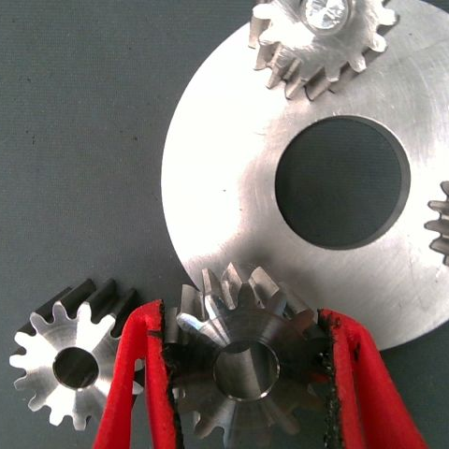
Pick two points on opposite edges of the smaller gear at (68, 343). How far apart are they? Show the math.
Real size: about 4.9 cm
Endpoints: (48, 406), (89, 279)
Size in pixels = sqrt((89 - 48)^2 + (406 - 279)^2) = 133 px
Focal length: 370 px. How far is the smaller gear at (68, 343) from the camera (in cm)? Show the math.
Depth = focal length * real size / size in pixels = 370 * 4.9 / 133 = 13.6 cm
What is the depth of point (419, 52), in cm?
12.8
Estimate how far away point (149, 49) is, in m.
0.142
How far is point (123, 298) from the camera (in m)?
0.147
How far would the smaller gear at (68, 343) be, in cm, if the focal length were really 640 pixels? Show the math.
Depth = focal length * real size / size in pixels = 640 * 4.9 / 133 = 23.6 cm
